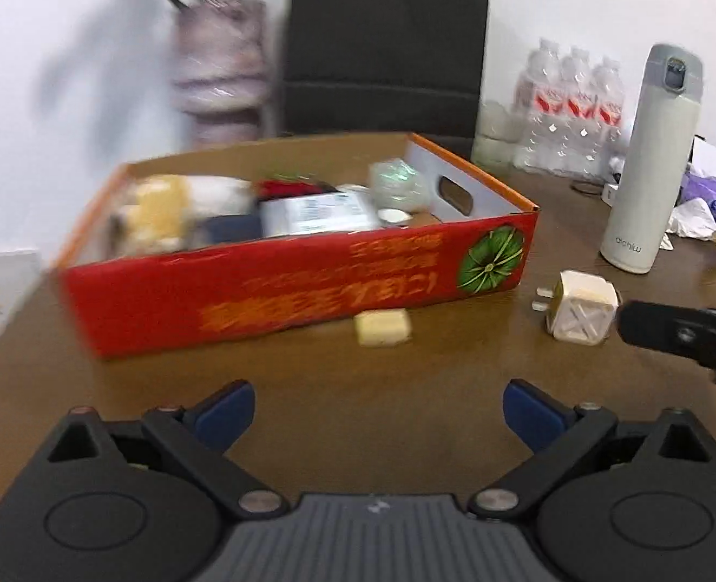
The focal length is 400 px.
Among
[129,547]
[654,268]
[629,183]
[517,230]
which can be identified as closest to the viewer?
[129,547]

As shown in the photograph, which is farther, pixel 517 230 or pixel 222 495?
pixel 517 230

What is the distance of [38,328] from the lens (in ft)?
0.82

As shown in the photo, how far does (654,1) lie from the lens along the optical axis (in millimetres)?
434

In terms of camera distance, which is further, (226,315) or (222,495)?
(226,315)

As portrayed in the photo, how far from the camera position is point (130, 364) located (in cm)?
23.1

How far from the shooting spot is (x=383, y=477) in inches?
7.09

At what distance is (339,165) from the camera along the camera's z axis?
0.44 m

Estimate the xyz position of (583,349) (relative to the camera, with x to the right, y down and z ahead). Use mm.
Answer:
(160, 42, 255)

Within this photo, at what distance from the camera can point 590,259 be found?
1.207 ft

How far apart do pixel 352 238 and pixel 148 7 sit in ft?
1.85

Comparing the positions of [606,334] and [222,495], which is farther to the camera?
[606,334]

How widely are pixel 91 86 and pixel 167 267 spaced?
56.2 cm

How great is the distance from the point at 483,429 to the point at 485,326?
9.1 cm

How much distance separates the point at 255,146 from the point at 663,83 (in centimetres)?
40.7

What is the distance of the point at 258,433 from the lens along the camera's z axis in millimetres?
199

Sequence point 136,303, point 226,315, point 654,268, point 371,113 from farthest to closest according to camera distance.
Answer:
1. point 371,113
2. point 654,268
3. point 226,315
4. point 136,303

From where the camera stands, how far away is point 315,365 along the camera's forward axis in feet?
0.79

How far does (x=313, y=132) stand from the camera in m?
0.49

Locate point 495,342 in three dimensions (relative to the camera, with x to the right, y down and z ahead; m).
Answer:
(0.092, 0.035, 0.261)

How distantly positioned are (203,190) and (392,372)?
24.9 centimetres

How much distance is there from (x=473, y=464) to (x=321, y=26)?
1.577ft

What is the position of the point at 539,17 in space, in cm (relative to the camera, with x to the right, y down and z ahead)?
(28.2, -43.4, 48.5)
